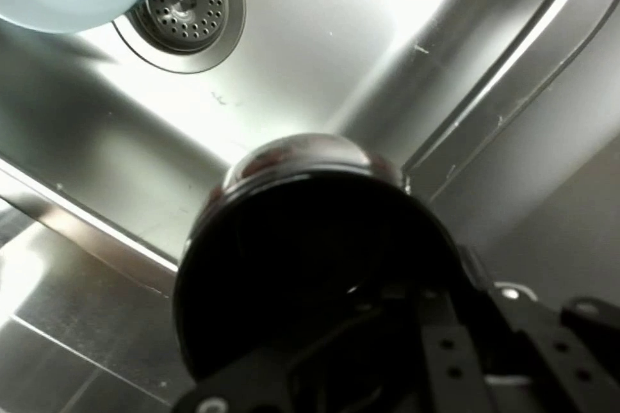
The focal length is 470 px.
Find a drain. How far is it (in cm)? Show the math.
Location: (182, 34)
Edge pixels: (121, 36), (239, 36)
Size in the image = 239 - 121 = 118 px
Real size: about 10.0 cm
Depth = focal length * real size / size in the image = 470 * 10.0 / 118 = 39.8 cm
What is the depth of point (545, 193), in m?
0.385
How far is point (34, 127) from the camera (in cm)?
34.4
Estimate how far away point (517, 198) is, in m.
0.389
